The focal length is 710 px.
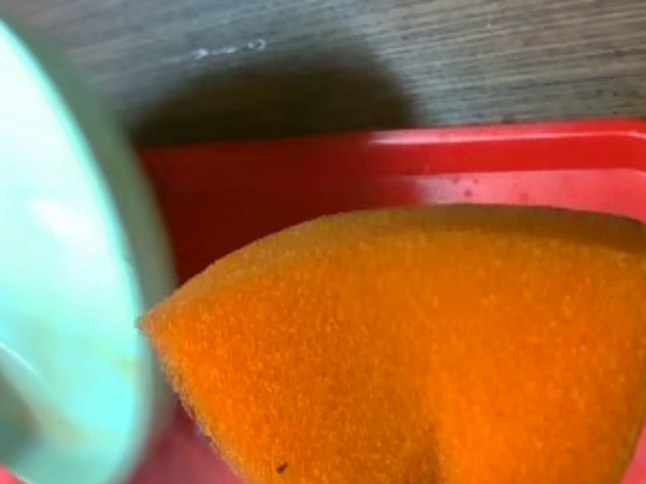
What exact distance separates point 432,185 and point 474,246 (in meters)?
0.175

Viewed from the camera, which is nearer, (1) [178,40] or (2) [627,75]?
(2) [627,75]

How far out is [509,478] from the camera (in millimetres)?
71

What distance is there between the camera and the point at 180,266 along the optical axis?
31.8cm

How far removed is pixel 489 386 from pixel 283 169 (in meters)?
0.212

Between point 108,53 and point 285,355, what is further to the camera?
point 108,53

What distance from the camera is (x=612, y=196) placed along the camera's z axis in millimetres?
212

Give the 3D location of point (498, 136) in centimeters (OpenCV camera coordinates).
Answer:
(5.5, -3.3, 21.8)

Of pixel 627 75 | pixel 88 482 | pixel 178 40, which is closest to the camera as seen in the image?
pixel 627 75

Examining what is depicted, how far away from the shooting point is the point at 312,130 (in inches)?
10.98

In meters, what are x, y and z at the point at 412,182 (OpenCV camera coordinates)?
(0.032, -0.021, 0.252)

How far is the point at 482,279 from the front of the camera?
7.4cm

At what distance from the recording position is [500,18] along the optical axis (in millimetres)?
232

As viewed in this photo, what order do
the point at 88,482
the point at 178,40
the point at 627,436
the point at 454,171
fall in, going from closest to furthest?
1. the point at 627,436
2. the point at 454,171
3. the point at 88,482
4. the point at 178,40

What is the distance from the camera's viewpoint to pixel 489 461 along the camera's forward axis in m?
0.072

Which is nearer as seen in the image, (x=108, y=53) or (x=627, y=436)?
(x=627, y=436)

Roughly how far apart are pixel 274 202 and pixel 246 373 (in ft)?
0.673

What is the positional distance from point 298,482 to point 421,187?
6.99 inches

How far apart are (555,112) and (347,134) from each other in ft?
0.235

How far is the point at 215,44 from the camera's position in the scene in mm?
301

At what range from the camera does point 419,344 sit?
76 mm

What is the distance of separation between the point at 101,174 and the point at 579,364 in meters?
0.179

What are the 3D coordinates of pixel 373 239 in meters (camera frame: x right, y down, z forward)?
(0.006, 0.000, 0.080)
